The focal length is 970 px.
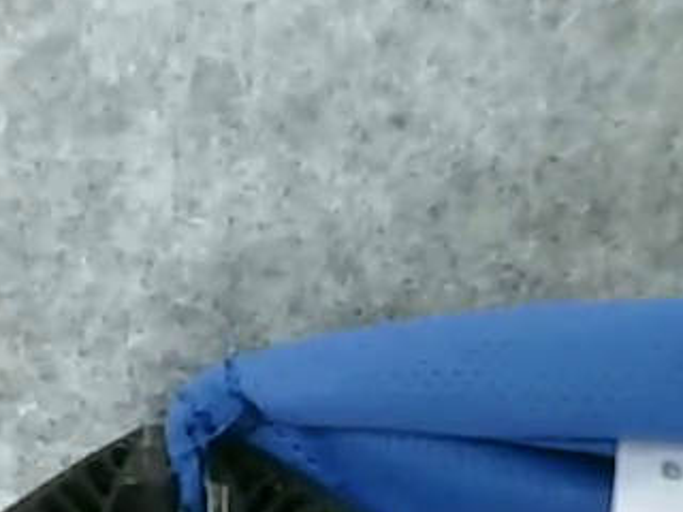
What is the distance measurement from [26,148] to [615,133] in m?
0.071

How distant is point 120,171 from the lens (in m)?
0.117

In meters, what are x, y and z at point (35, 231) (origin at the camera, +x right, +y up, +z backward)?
(-0.038, 0.003, -0.117)

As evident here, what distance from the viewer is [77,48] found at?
11.4cm

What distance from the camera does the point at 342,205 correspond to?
120 mm

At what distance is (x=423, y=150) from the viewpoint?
120 millimetres

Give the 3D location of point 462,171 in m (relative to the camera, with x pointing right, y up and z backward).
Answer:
(0.014, 0.010, -0.121)

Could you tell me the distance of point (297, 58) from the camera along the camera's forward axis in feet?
0.383

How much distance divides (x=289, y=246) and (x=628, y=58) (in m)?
0.046

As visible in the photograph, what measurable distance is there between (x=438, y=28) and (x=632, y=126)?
0.086ft

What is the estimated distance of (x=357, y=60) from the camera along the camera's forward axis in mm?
118

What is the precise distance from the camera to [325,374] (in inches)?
4.48

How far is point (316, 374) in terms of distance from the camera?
0.114m

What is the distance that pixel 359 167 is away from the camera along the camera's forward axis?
120 millimetres

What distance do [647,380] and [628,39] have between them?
0.040 metres

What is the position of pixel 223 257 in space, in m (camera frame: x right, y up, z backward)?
(-0.015, 0.000, -0.120)
